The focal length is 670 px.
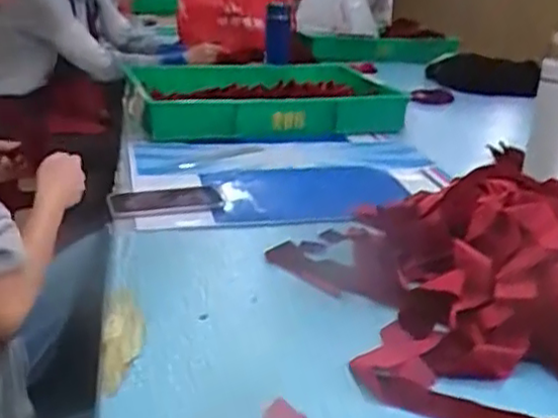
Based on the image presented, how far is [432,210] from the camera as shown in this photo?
0.891 meters

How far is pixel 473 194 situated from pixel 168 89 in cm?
82.0

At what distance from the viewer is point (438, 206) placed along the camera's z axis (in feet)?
2.889

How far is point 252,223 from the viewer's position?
926 mm

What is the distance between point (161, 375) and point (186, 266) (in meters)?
0.208

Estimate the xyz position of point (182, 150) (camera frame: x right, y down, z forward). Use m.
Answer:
(-0.169, -0.102, 1.175)

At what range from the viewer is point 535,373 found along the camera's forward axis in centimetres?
61.9

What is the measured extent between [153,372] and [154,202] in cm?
37.9

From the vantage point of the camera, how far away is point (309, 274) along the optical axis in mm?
805

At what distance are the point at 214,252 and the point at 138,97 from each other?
56.3 centimetres

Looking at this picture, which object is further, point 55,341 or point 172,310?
point 55,341

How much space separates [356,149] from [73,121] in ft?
2.727

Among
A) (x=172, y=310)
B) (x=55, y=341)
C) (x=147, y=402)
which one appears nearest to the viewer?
(x=147, y=402)

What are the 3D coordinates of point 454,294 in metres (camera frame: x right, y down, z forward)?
(0.181, 0.088, 0.697)

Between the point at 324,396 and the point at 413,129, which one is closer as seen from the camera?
the point at 324,396

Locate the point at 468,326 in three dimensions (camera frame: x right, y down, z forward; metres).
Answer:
(0.188, 0.117, 0.670)

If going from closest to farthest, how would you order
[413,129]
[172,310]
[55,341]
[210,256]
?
[172,310], [210,256], [55,341], [413,129]

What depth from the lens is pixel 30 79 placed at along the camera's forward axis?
70.60 inches

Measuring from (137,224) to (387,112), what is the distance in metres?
0.619

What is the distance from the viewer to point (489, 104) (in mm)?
1980

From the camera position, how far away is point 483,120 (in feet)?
6.584

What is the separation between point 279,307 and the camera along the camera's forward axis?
0.722 m

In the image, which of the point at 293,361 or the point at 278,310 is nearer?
the point at 293,361
